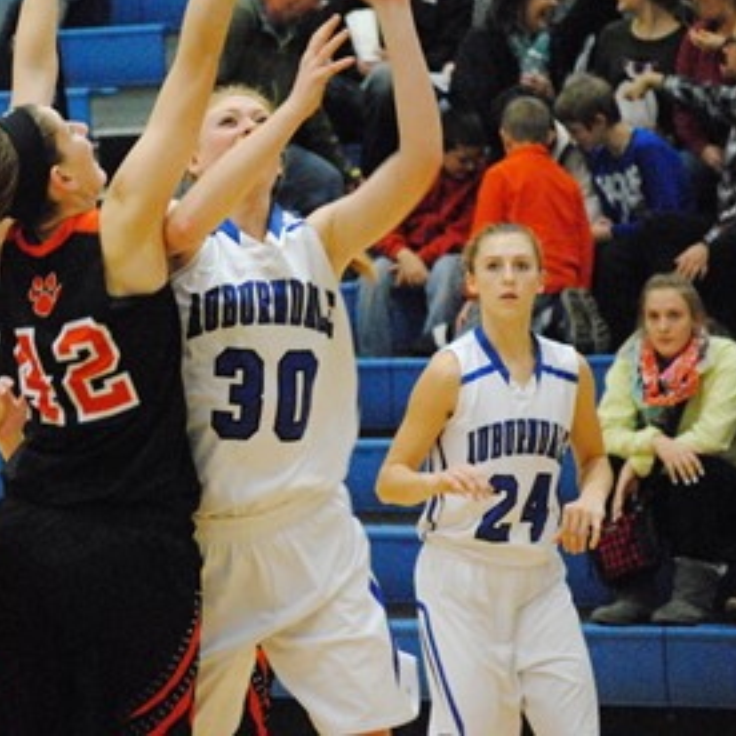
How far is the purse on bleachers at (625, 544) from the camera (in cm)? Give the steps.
Edge pixels: (594, 565), (653, 527)
True span ≈ 22.2 cm
Span in the image = √((653 - 594)² + (565 - 527)²) = 70 px
Focal length ≈ 3590 px
Depth = focal length × true span / span in the image = 3590 × 22.2 / 70 = 1138.5 cm
